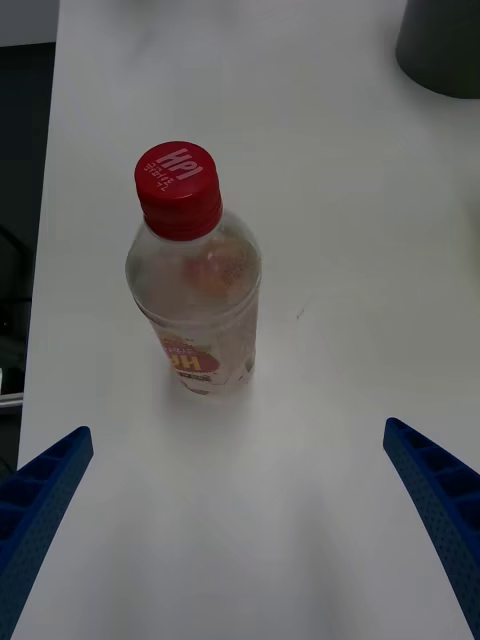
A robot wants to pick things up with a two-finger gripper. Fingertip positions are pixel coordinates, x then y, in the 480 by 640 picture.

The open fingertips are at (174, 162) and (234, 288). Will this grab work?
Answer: Yes

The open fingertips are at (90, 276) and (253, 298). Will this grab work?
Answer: No

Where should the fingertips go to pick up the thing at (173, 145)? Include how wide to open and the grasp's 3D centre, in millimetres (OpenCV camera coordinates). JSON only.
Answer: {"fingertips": [[89, 255], [283, 228]], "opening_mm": 81, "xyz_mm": [-20, -34, 164]}

